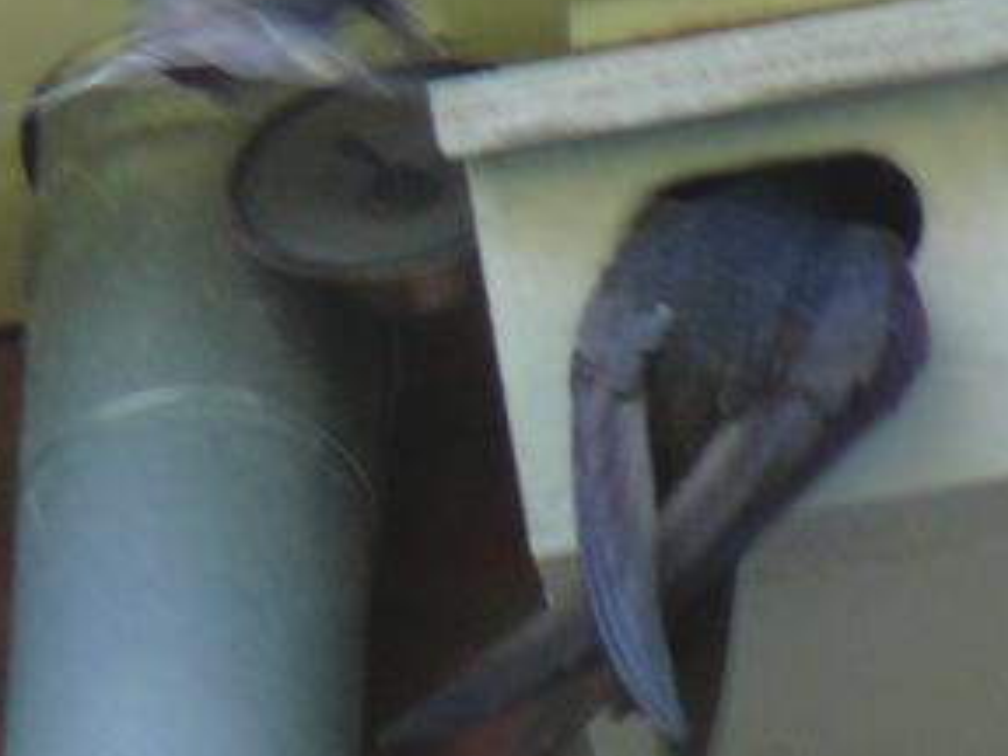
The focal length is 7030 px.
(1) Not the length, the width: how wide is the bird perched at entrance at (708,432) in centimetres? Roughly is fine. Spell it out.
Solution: five centimetres
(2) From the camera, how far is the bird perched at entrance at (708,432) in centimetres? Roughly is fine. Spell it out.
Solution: one hundred forty-seven centimetres
